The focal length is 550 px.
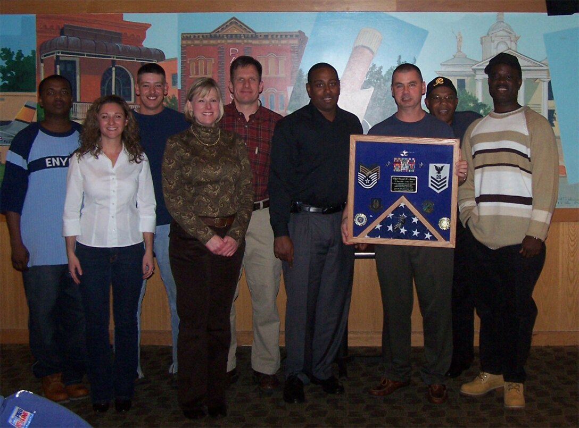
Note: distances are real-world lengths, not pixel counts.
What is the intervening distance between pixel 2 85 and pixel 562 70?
14.2 feet

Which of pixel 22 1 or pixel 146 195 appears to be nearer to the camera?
pixel 146 195

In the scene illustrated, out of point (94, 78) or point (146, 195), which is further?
point (94, 78)

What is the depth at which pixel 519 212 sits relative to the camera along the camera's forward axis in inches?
126

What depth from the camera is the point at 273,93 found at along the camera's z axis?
4.31 metres

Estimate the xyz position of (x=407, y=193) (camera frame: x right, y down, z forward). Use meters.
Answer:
(0.70, -0.12, 3.30)

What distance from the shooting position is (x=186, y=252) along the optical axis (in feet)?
9.88

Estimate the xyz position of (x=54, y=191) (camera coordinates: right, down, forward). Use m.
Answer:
(-1.43, -0.14, 3.37)

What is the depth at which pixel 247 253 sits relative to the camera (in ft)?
11.7

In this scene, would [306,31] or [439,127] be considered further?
[306,31]

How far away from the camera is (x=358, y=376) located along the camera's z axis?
3.82 meters

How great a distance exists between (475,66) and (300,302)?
2.30 meters

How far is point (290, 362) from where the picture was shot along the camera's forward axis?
11.3 ft

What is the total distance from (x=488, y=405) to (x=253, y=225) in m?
1.80

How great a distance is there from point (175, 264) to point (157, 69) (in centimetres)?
135

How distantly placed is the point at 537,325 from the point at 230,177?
113 inches

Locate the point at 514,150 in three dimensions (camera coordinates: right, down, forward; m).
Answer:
(1.30, -0.36, 3.20)

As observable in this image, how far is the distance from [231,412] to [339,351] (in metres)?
0.85

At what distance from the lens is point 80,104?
14.2ft

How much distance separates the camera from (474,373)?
3.83 metres

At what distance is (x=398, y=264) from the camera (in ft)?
11.0
